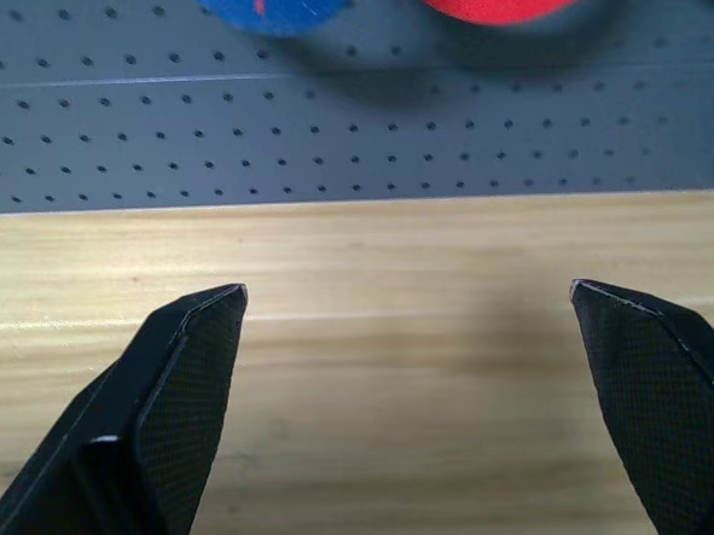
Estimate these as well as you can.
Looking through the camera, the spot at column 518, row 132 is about 30.8cm away.
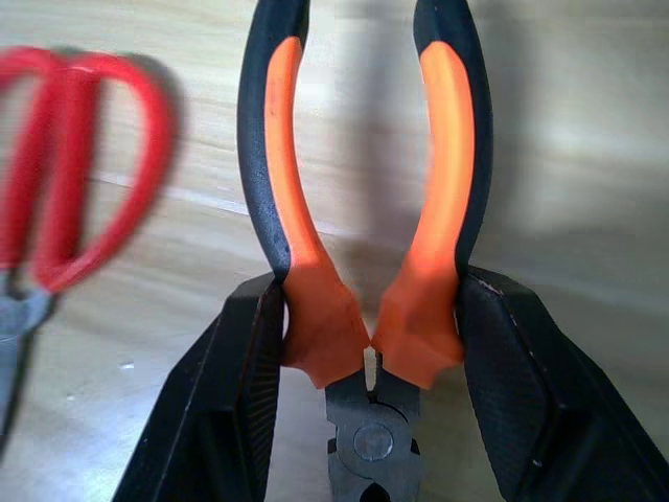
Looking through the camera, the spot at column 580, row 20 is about 11.7cm away.
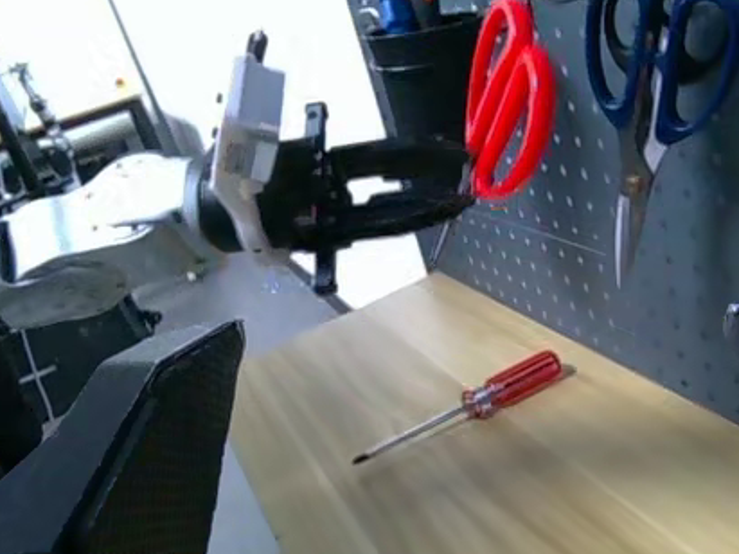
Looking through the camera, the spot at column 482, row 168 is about 37.1cm away.
